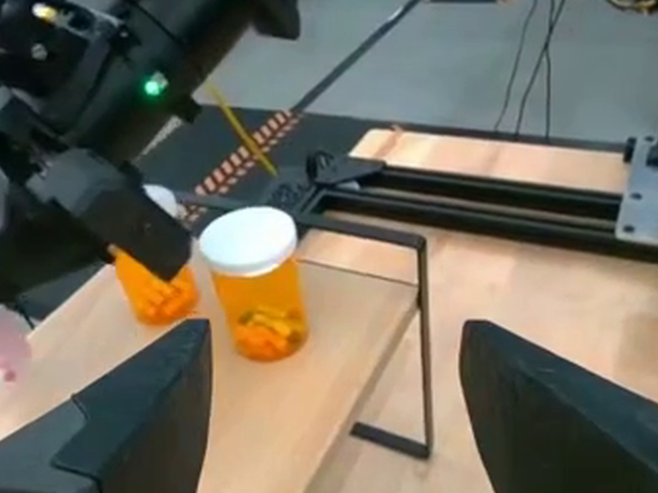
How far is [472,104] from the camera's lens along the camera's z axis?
2657 millimetres

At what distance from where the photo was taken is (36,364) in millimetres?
330

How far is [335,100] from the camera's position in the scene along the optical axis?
2.866 meters

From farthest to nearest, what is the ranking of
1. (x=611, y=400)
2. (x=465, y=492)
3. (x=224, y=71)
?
1. (x=224, y=71)
2. (x=465, y=492)
3. (x=611, y=400)

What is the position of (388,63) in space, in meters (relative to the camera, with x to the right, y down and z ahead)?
(0.282, -0.888, 3.111)

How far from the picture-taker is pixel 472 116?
2580mm

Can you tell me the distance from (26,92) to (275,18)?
121 millimetres

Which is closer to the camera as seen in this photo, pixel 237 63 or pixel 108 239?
pixel 108 239

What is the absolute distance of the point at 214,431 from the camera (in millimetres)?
283

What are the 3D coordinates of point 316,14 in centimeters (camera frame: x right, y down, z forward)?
(-8.6, -141.3, 386.5)

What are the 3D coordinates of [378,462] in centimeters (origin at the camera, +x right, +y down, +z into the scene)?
(3.2, 14.5, 42.8)

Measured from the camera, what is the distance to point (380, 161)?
70.7 centimetres

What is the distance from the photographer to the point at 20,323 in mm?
307

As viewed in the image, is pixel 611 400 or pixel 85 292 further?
pixel 85 292

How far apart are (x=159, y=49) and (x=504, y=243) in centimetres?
41.5

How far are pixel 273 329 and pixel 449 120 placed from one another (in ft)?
7.832

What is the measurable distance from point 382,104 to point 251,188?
0.787 meters

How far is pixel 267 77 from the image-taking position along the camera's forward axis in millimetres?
3178

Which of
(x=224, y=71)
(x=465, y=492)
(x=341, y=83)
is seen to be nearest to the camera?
(x=465, y=492)

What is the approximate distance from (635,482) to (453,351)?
447 millimetres

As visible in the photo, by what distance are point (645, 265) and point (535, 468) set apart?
528 mm

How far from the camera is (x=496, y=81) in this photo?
9.236ft

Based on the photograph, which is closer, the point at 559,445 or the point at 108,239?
the point at 559,445
